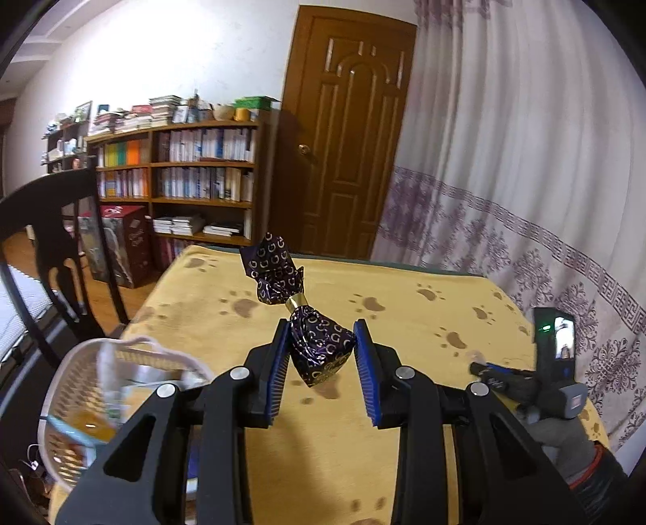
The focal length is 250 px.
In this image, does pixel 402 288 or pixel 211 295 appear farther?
pixel 402 288

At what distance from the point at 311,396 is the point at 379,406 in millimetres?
224

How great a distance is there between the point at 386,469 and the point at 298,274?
22.5 cm

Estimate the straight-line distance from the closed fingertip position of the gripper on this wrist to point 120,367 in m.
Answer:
0.194

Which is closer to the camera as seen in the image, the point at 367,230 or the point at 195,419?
the point at 195,419

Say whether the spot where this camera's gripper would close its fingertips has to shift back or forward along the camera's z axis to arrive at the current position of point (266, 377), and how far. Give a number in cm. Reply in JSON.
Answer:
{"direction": "back", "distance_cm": 5.2}

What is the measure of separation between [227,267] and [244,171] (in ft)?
3.913

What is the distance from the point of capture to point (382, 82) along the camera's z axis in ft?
4.327

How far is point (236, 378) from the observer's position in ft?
0.250

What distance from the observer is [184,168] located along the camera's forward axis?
1.419 meters

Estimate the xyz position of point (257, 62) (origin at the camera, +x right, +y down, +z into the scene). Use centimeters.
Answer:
(-43.4, -138.6, 124.9)

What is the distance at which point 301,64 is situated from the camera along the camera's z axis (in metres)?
1.260

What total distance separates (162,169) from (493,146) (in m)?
1.933

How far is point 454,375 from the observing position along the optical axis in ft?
0.999

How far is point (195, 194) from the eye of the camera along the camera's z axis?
1.503 m

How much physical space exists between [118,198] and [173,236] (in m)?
0.652

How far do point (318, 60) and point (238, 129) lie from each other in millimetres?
723

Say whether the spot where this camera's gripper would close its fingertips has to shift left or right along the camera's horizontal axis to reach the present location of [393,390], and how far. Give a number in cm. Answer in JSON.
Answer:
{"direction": "right", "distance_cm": 2.5}

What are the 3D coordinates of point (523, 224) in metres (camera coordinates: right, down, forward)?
(0.613, -0.121, 0.558)

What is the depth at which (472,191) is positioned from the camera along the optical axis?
83.8 centimetres

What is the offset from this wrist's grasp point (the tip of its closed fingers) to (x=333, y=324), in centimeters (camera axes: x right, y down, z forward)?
(0.6, -0.7, -1.6)

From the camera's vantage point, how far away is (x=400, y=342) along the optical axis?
360mm

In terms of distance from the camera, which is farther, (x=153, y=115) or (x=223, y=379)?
(x=153, y=115)

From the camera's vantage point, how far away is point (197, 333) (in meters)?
0.299

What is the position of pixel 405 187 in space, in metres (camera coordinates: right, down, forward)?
(0.487, -0.443, 1.321)

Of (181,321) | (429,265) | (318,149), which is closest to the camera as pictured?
(181,321)

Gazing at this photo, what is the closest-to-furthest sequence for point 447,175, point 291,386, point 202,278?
point 291,386, point 202,278, point 447,175
